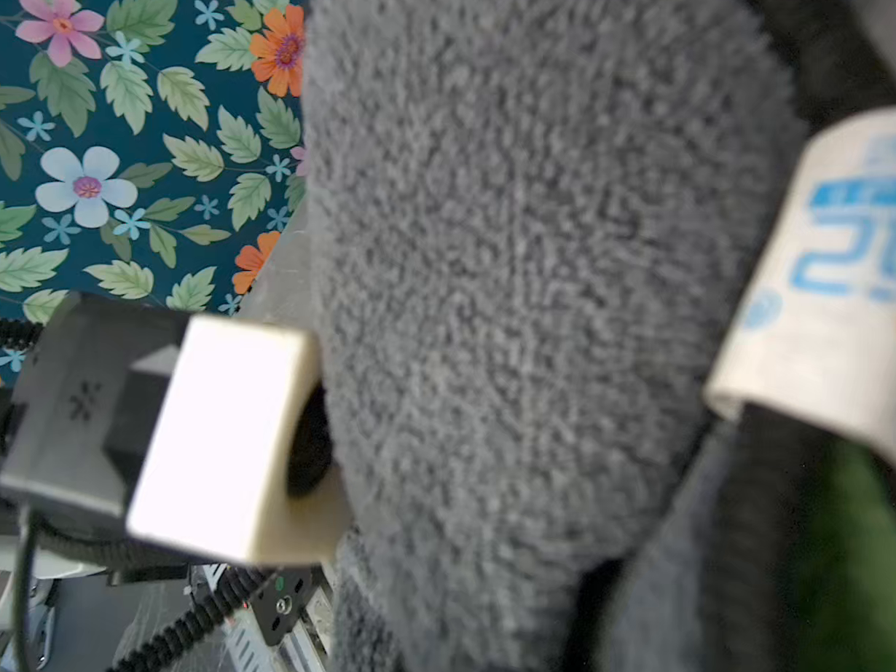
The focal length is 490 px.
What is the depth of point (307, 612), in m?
0.401
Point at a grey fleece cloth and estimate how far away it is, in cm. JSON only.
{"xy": [559, 129], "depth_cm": 4.9}
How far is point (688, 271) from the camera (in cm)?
5.0
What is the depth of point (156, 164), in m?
0.575
